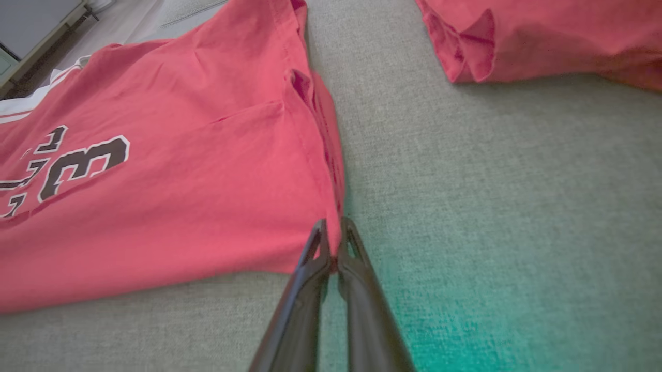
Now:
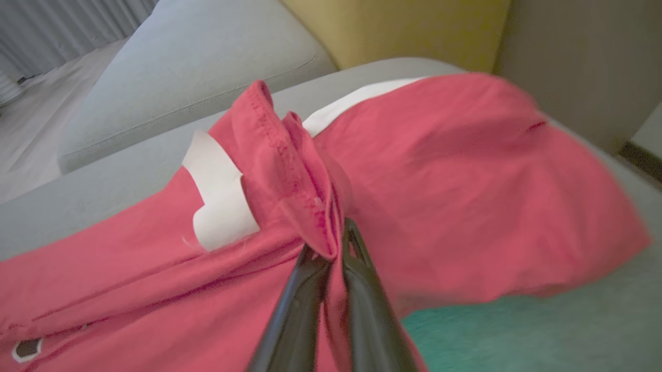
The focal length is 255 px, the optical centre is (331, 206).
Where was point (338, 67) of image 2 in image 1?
out of view
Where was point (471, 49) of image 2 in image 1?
out of view
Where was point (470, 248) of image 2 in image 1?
[596, 23]
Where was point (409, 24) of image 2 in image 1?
out of view
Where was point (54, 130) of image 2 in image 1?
[143, 34]
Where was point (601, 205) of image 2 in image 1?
out of view
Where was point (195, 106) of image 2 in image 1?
out of view
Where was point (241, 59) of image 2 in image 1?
out of view
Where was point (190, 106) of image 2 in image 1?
out of view
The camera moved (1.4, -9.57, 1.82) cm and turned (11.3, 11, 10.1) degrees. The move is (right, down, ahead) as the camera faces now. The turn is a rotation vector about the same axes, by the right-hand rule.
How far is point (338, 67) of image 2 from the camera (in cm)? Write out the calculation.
In image 1: out of view, so can't triangulate
Depth ≈ 49.0 cm
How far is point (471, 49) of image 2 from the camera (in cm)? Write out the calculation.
In image 1: out of view, so can't triangulate
Depth ≈ 45.5 cm
